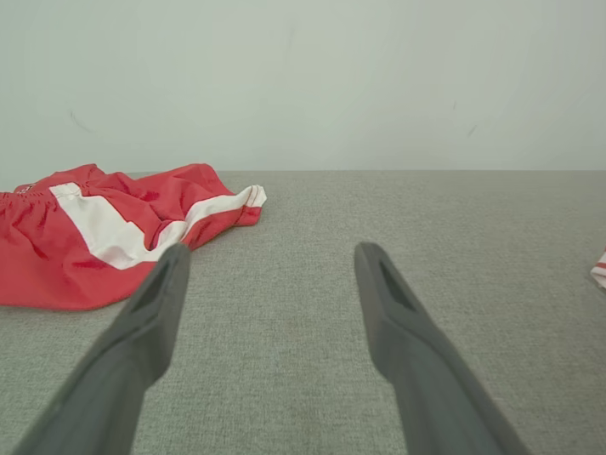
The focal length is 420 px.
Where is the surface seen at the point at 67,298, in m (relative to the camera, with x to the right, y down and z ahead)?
(-0.153, 0.047, 0.260)

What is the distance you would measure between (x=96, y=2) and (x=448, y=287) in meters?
0.543

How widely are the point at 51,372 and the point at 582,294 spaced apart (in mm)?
329

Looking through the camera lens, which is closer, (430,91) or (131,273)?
(131,273)

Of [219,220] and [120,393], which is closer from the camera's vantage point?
[120,393]

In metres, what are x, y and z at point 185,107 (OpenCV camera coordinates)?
(-0.168, -0.172, 0.582)

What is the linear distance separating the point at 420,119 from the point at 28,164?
1.962 ft

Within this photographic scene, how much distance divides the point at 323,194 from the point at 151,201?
15.8 centimetres

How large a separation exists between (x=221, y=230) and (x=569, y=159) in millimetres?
577

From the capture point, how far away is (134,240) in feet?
0.966

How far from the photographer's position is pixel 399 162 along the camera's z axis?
0.641 m

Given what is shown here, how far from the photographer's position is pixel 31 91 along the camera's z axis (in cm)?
55.7

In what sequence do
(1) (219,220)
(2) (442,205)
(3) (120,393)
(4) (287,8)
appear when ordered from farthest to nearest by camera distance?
(4) (287,8) → (2) (442,205) → (1) (219,220) → (3) (120,393)

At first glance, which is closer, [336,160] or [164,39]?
[164,39]

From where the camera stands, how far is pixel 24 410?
207 mm

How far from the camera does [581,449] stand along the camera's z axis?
201 mm

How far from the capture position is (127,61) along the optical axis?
546mm

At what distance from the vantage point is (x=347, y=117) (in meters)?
0.603

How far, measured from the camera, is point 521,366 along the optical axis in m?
0.235

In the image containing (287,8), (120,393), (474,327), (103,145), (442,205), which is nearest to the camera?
(120,393)

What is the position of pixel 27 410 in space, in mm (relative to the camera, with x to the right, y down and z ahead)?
(-145, 97, 207)

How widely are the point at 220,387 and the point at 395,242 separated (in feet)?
0.565

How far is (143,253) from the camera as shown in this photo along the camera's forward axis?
29.0cm
